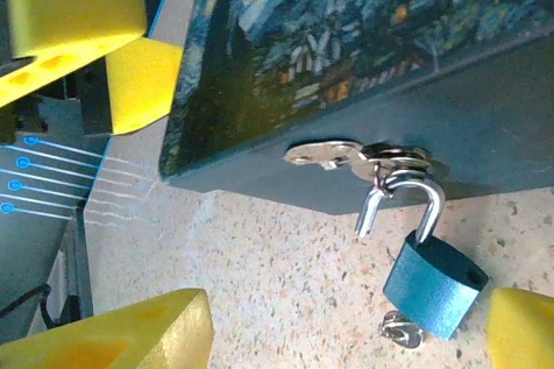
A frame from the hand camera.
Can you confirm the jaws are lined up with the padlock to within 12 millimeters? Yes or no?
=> No
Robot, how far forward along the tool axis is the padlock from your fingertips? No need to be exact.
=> About 24 millimeters
